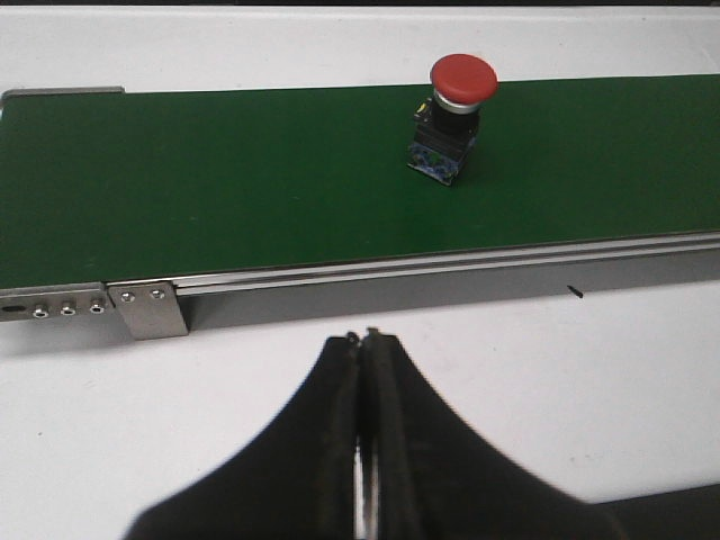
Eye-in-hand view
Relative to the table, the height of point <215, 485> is 10.7 in.
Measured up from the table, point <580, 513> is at 11.0 in.
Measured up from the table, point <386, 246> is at 2.7 in.
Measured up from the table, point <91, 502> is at 0.0 in.
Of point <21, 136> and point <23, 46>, point <21, 136> is higher.
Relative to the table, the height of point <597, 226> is 2.8 in.
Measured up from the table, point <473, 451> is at 10.6 in.
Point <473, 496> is 10.9 in above the table.
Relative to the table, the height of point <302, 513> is 10.9 in.
